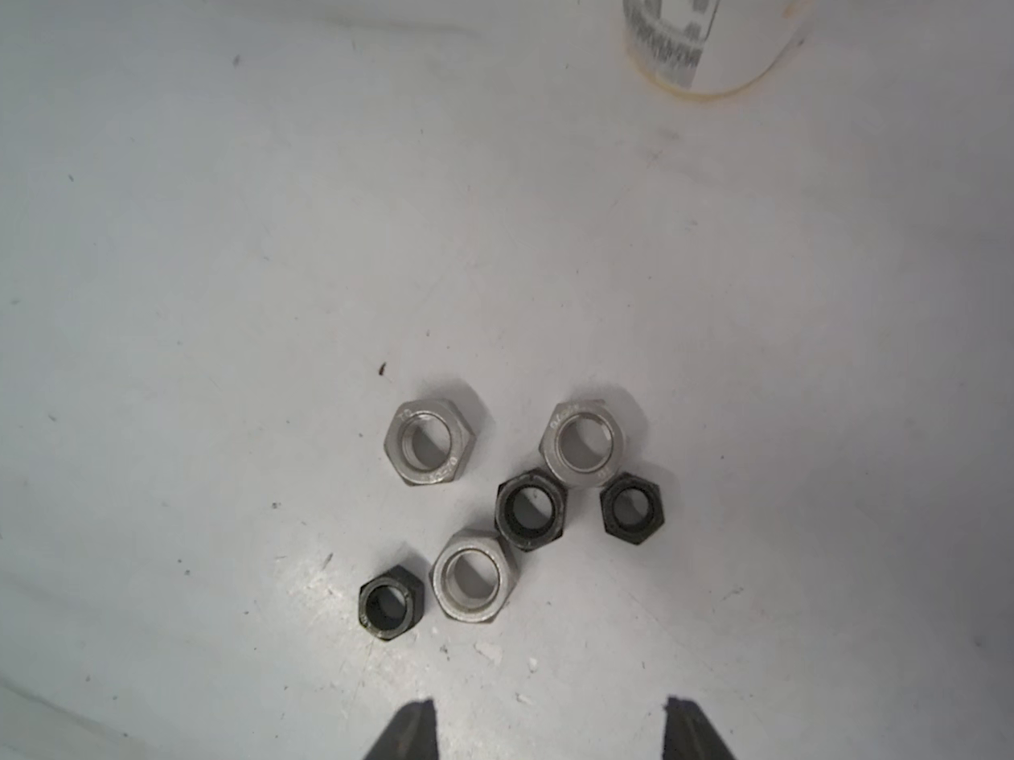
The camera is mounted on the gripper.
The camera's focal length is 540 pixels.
If this photo were flipped horizontally, which side of the black nut at x=626, y=525 would the silver nut at x=421, y=471 appear on, right or left?
Answer:
right
From the camera's view, can you rule out the silver nut at x=421, y=471 being to the right of the black nut at x=626, y=525?
Answer:
yes
